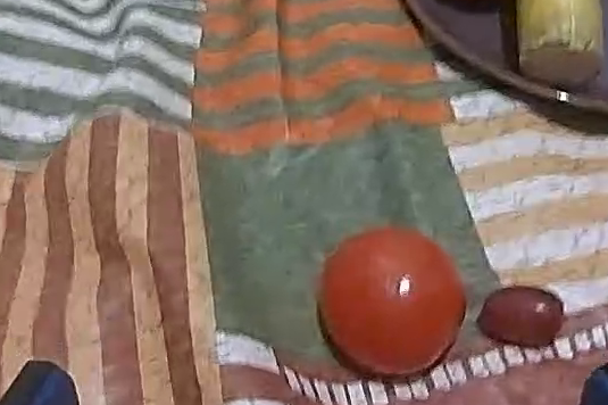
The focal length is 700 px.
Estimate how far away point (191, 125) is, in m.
0.28
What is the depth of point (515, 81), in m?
0.29
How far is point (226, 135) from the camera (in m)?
0.28
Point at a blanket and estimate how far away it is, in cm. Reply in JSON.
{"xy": [103, 153], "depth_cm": 24.3}
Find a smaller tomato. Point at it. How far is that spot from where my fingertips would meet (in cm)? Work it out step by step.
Where the fingertips would meet: at (331, 362), depth ≈ 13.1 cm
Smaller tomato: at (390, 300), depth ≈ 20.2 cm
Forward = object depth − fingertip depth = 20.2 − 13.1 = 7.1 cm
Right of the fingertips ≈ 1.7 cm
Down from the fingertips ≈ 0.0 cm
Straight-line distance = √(forward² + right² + down²) = √(7.1² + 1.7² + 0.0²) = 7.3 cm
